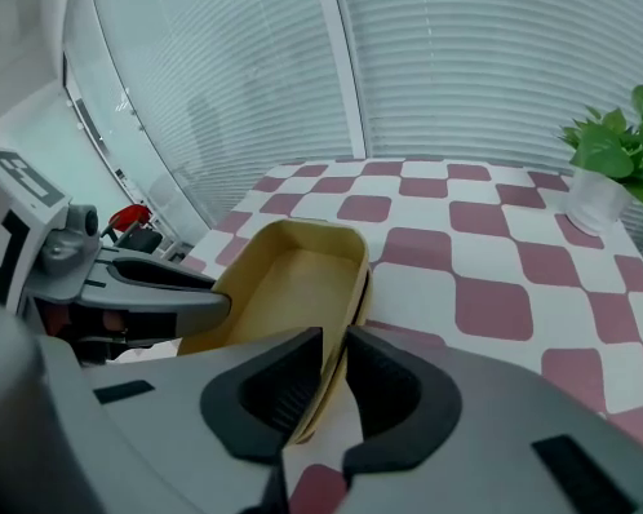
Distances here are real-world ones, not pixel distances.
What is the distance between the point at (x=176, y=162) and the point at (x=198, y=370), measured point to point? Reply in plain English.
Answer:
roughly 45.0 in
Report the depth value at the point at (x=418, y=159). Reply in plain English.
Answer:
Its depth is about 14.1 in.
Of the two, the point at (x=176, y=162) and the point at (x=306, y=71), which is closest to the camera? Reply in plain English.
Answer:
The point at (x=306, y=71) is nearer.
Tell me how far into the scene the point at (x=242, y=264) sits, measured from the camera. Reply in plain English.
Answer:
Depth: 6.5 in.
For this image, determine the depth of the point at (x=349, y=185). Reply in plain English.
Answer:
It's about 14.2 in away.
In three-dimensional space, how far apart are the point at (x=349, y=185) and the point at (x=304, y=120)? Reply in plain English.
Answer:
Just about 9.5 in.
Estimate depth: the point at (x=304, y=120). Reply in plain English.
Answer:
About 16.8 in from the camera.
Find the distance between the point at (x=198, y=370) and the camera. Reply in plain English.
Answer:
The depth is 2.4 in.
